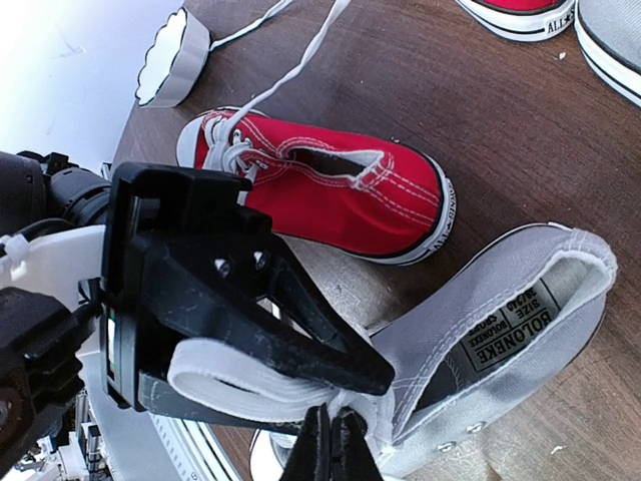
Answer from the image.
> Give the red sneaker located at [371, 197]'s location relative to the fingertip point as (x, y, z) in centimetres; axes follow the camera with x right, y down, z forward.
(1.6, -7.0, 3.9)
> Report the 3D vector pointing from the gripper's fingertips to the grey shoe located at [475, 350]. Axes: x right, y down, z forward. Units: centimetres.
(6.9, -0.2, 5.2)
